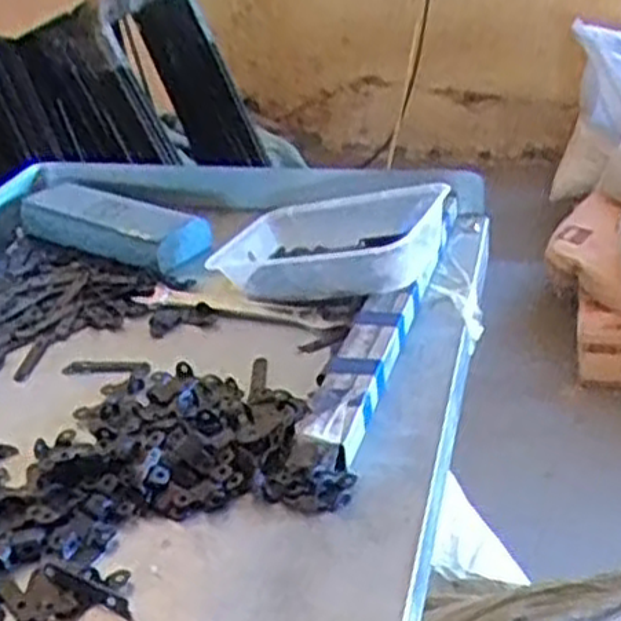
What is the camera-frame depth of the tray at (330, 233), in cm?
67.5
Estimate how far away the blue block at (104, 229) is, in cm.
74.8
